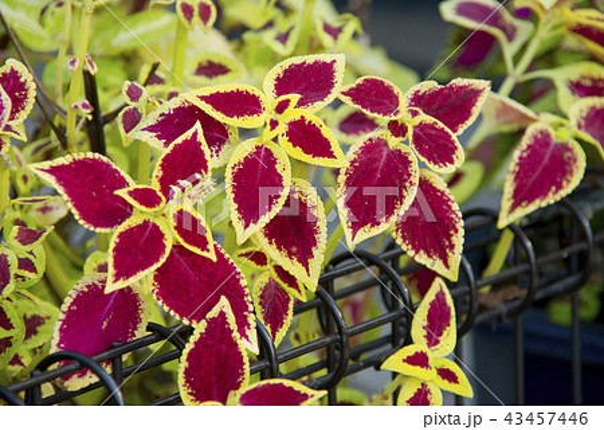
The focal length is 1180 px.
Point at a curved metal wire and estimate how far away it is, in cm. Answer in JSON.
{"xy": [87, 366], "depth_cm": 63.7}
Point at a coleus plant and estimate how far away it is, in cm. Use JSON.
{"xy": [428, 355], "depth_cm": 74.1}
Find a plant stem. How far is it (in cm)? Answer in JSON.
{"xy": [508, 90], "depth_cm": 93.0}
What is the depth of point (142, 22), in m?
0.918
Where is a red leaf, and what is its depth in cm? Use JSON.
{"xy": [97, 323], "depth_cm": 68.2}
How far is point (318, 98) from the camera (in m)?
0.704
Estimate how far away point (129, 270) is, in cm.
64.9
